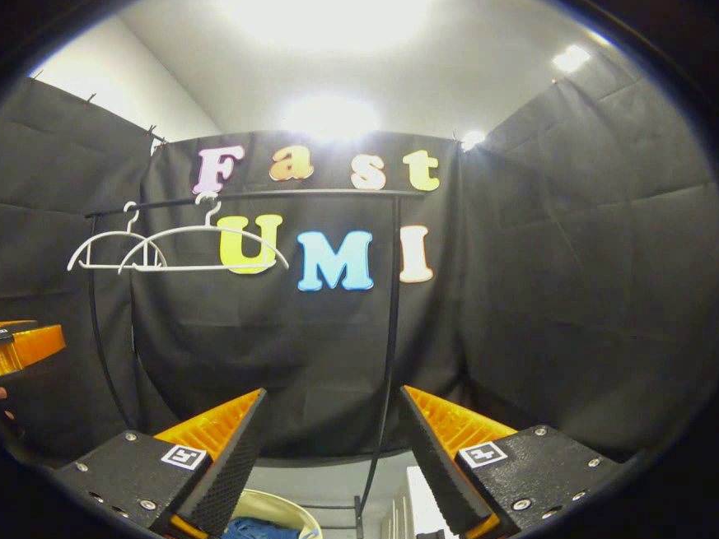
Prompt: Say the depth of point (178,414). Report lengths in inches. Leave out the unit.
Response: 34.2

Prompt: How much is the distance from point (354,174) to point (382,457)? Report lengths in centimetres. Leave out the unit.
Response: 166.0

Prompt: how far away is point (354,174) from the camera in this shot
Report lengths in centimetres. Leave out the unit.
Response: 126.0

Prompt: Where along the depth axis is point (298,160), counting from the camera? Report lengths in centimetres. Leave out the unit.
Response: 123.1

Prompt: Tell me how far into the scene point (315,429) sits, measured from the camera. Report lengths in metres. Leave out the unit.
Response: 1.008

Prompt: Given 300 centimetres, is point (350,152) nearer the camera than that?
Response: yep

